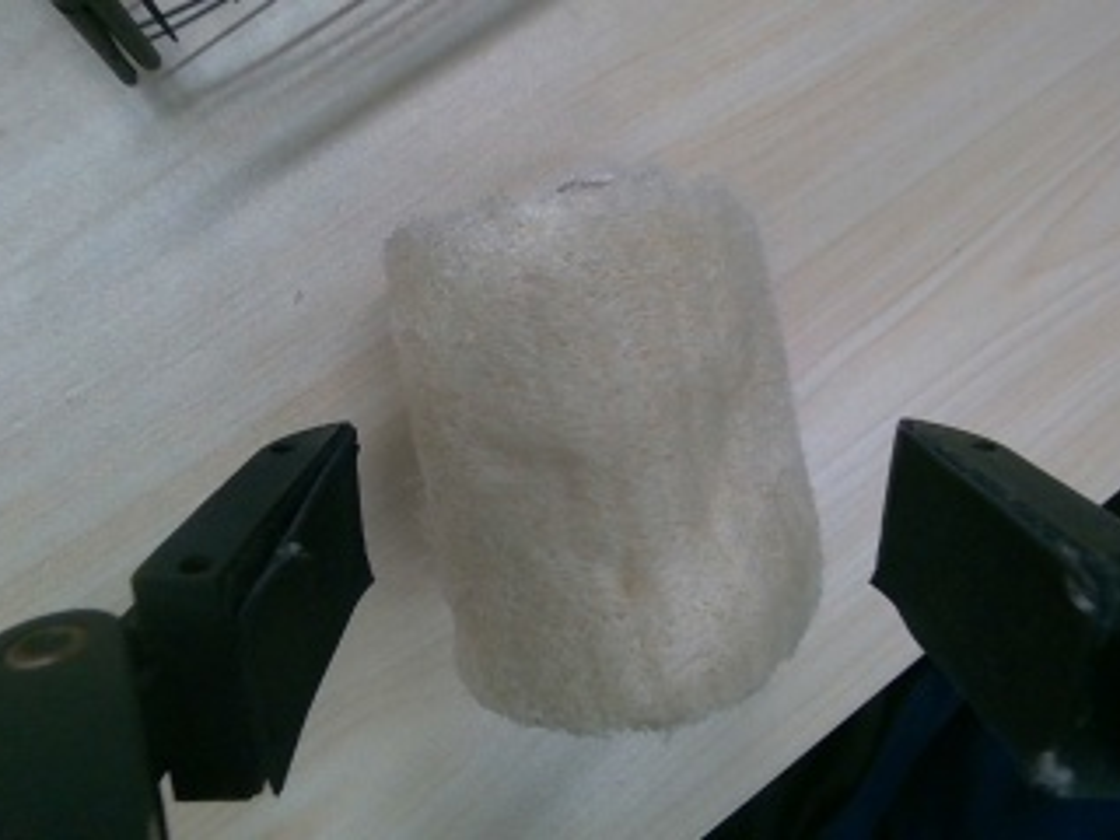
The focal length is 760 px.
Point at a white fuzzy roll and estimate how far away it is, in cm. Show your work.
Pixel: (624, 519)
Opposite edges: (558, 191), (659, 727)
Size in the image = √((659 - 558)² + (727 - 191)²) = 545 px
Real size ≈ 7.5 cm
Depth = focal length · real size / size in the image = 760 · 7.5 / 545 = 10.5 cm
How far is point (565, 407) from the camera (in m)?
0.102
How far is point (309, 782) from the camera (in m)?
0.159
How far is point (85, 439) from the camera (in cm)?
13.7
